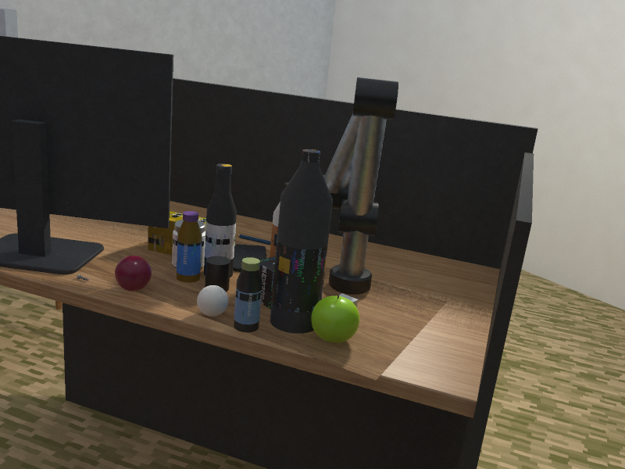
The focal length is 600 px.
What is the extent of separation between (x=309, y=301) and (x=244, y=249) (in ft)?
1.302

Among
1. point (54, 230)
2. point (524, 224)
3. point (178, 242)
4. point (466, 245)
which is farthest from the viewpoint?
point (466, 245)

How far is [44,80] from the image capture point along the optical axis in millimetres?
1138

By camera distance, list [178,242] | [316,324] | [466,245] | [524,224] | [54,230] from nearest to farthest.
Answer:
[524,224] < [316,324] < [178,242] < [54,230] < [466,245]

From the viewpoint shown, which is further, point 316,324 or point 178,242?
point 178,242

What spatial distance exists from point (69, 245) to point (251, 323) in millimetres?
522

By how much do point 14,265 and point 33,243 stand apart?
6.3cm

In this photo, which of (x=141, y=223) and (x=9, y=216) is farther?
(x=9, y=216)

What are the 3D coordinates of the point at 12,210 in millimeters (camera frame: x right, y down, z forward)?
(-753, -60, 1506)

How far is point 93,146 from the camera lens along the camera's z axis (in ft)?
3.835

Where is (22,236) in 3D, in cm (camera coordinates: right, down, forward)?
(-58.7, 0.4, 121.1)

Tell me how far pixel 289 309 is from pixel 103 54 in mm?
587

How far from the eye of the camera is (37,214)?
3.917ft

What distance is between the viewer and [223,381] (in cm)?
191.3

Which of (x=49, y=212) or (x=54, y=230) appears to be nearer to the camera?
(x=49, y=212)

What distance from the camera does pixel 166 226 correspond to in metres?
1.207

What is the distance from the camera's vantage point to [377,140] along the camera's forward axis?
1.088 metres

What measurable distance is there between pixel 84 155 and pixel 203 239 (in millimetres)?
284

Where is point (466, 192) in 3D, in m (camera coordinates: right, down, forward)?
(0.385, -0.104, 1.497)

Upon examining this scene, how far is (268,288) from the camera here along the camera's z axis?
1.112 metres

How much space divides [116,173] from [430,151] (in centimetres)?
75.8

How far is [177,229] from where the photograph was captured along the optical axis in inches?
48.13

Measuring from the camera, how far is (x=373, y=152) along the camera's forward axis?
1101 mm
